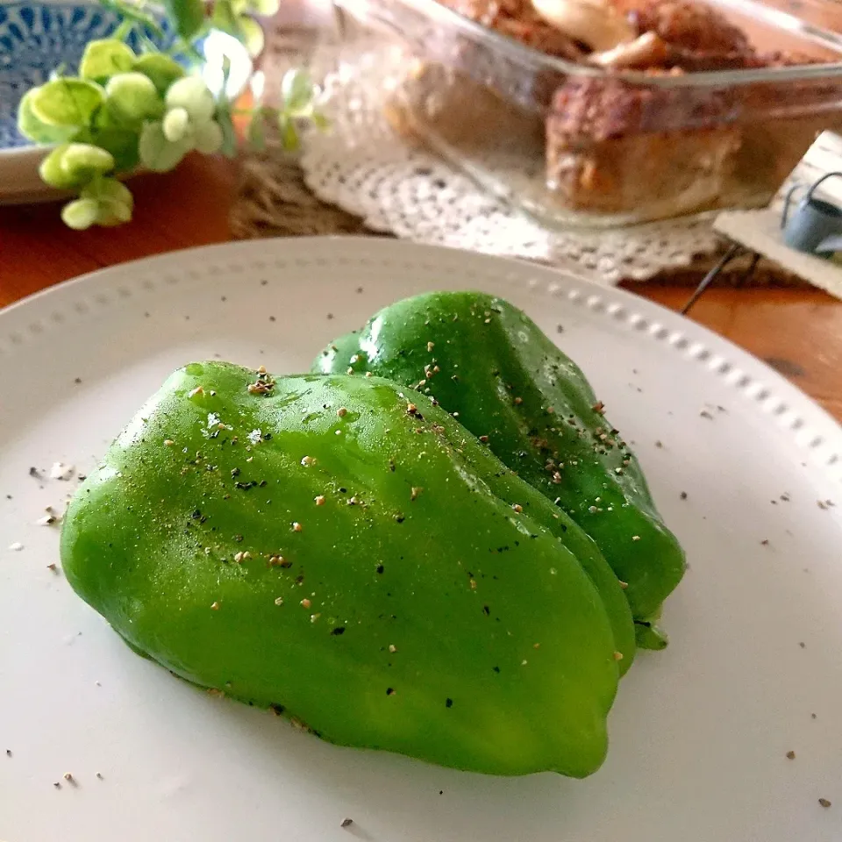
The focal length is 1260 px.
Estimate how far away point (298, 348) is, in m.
0.297
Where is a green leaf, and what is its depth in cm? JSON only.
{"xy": [67, 102], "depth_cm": 31.5}
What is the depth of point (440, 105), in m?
0.367
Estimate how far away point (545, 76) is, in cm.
33.1
